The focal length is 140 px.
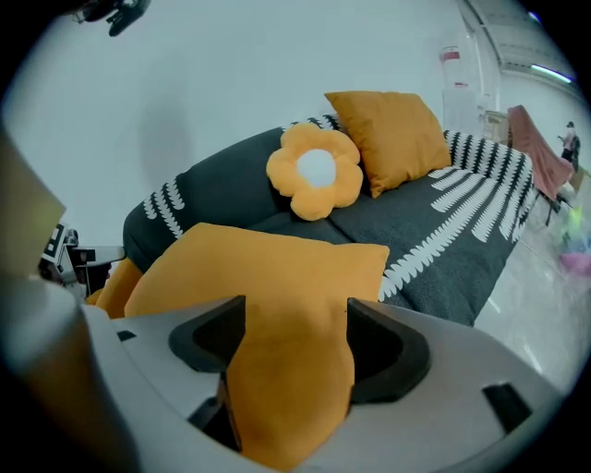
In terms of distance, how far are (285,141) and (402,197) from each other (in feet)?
1.285

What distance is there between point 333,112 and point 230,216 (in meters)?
0.575

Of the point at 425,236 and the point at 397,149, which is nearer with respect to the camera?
the point at 425,236

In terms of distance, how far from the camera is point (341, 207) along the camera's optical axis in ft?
1.397

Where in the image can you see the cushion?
[269, 262]

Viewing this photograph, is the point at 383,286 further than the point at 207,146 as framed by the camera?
No

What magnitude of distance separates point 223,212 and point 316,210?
32.0 centimetres

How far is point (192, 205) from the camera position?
416 millimetres

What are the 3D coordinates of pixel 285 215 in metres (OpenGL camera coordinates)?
(-0.039, 0.059, -0.479)

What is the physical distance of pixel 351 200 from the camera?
0.414 metres

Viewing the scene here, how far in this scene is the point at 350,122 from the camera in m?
0.351

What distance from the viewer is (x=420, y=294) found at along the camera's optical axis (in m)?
0.173

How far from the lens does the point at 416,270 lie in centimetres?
20.3

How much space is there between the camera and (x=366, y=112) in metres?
0.313

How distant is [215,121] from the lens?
14.40 inches

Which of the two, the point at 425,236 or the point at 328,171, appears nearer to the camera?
the point at 425,236

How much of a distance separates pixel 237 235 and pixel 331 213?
0.281 metres

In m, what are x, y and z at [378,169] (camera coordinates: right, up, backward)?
(0.242, 0.189, -0.364)
